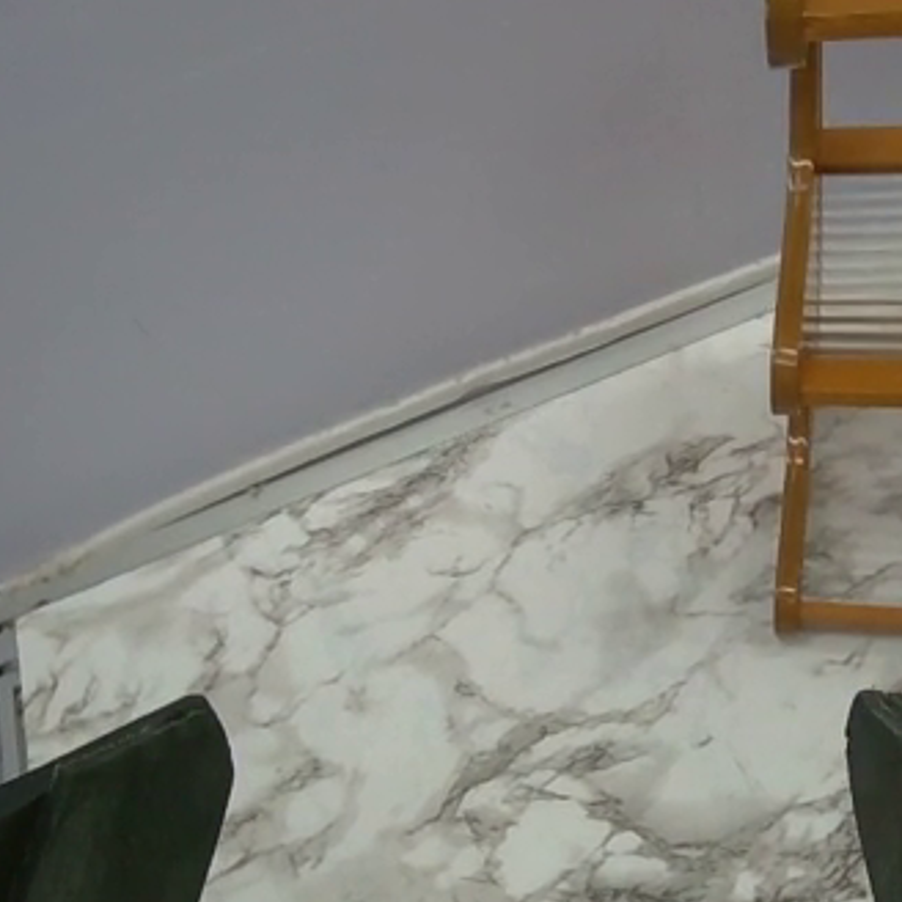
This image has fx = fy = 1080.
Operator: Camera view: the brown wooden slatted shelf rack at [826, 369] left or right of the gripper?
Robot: right
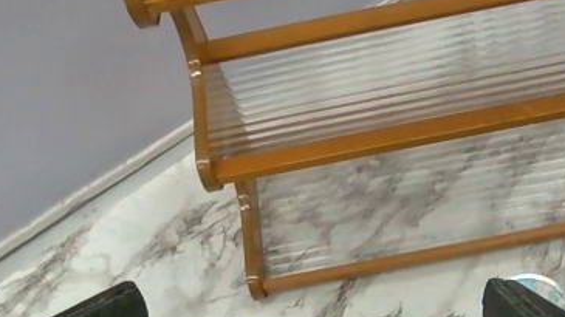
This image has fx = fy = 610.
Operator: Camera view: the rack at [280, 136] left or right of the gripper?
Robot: left
